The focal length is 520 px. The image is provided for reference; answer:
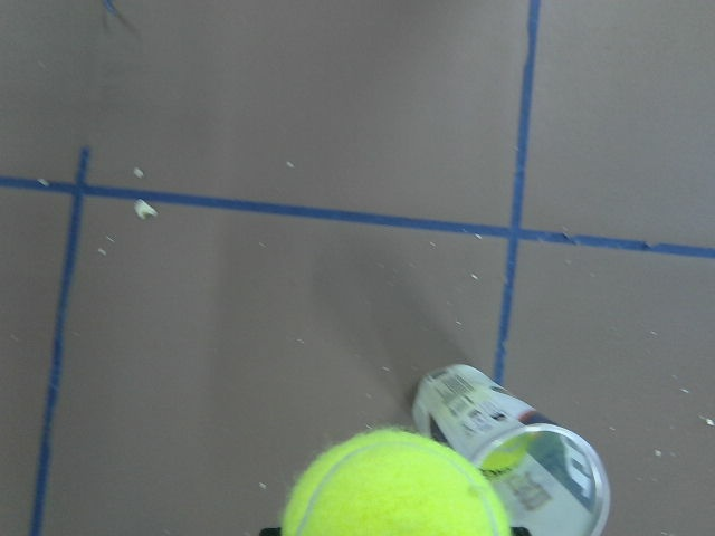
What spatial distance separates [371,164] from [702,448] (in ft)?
1.352

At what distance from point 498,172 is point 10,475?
522mm

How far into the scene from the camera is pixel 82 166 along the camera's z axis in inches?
18.38

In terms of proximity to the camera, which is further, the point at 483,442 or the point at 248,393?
the point at 248,393

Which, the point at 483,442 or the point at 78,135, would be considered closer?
the point at 483,442

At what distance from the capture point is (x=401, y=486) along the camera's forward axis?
156 millimetres

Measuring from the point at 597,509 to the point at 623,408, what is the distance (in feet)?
0.717

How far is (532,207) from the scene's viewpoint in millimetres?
482

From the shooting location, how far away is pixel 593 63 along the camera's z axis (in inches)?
19.06

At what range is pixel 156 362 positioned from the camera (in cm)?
46.9

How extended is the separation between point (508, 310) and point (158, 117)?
0.366 m

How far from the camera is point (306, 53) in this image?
0.474m

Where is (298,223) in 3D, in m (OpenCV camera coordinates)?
(-0.054, -0.042, 0.474)

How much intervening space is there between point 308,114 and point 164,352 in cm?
25.3

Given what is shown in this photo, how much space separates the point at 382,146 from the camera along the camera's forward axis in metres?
0.477

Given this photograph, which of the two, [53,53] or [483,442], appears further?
[53,53]

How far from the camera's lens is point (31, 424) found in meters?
0.464

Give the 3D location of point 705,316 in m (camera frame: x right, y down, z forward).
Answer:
(0.329, 0.044, 0.489)

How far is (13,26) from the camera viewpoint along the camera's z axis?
46.5 centimetres

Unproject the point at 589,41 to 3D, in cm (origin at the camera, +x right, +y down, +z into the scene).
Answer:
(21.7, -21.4, 48.4)

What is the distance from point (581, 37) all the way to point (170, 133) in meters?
0.391
